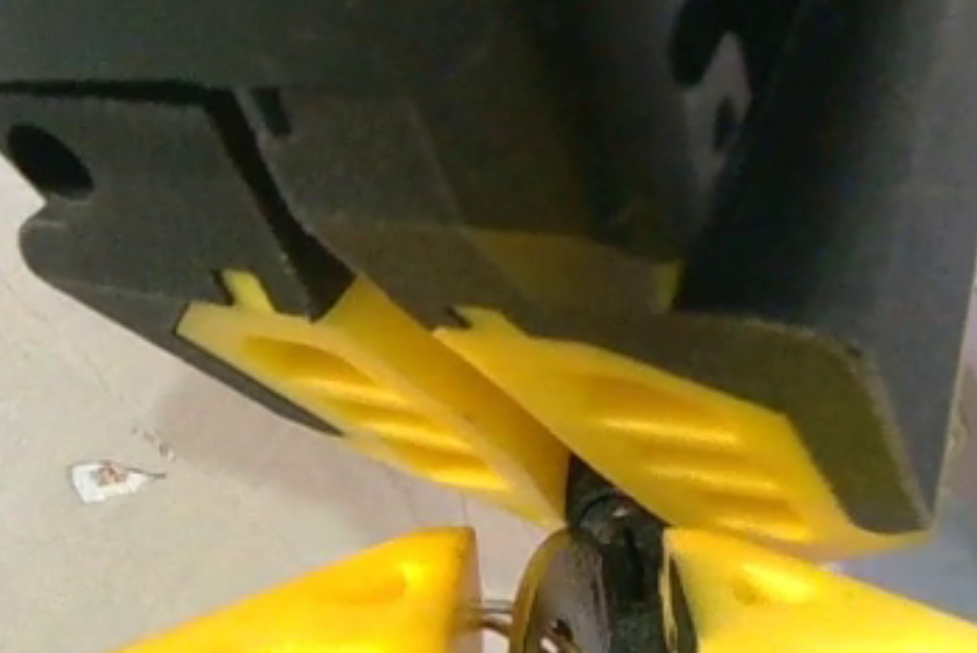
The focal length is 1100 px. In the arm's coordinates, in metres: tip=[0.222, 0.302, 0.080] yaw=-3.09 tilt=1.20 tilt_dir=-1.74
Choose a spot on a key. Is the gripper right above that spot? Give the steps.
Key: at (566, 645)
Going straight down, the gripper lands at: (572, 587)
Error right in the image ≈ 0.002 m
Error up in the image ≈ -0.003 m
Image right, in the arm's axes = (cos(yaw), sin(yaw)) = (cos(-3.09), sin(-3.09)) = (-0.999, -0.052)
Image up, in the arm's axes = (-sin(yaw), cos(yaw)) = (0.052, -0.999)
Move = error right × image right + error up × image up = 0.002 × (-0.999, -0.052) + (-0.003) × (0.052, -0.999) = (-0.002, 0.003) m
Target = tip + move = (0.222, 0.302) + (-0.002, 0.003) = (0.220, 0.305) m
Length of the move = √((-0.002)² + 0.003²) = 0.004 m
Lined up (within 0.02 m)? 0.004 < 0.02, so yes
